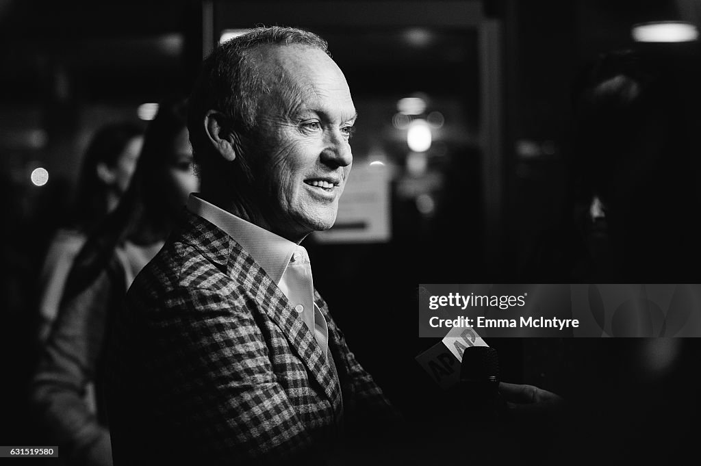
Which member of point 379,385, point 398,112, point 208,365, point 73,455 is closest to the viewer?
point 208,365

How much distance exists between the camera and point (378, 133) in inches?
69.9

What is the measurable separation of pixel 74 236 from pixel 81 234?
50 mm

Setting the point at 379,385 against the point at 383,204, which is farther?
the point at 383,204

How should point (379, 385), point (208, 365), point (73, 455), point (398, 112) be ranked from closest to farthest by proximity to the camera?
point (208, 365) < point (379, 385) < point (73, 455) < point (398, 112)

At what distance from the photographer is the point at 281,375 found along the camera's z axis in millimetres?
952

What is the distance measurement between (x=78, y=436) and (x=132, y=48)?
4.60ft

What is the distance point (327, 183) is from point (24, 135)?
186 centimetres

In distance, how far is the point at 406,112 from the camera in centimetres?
244

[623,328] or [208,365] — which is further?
[623,328]

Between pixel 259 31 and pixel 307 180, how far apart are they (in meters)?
0.22

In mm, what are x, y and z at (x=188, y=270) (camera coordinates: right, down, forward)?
(-215, 50, 958)

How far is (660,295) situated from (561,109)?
0.39m

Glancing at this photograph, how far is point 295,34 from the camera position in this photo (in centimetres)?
101

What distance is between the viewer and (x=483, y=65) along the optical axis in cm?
188

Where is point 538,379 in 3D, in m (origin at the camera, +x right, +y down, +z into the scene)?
(0.31, 0.24, 1.20)

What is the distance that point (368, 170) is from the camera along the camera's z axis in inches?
57.6

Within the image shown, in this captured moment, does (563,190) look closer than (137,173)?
Yes

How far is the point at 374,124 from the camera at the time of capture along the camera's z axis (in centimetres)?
168

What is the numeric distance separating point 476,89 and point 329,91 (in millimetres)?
1285

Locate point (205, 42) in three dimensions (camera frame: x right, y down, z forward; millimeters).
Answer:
(-336, -440, 1668)

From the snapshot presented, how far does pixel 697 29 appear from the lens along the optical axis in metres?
1.31

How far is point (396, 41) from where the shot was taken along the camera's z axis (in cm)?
206
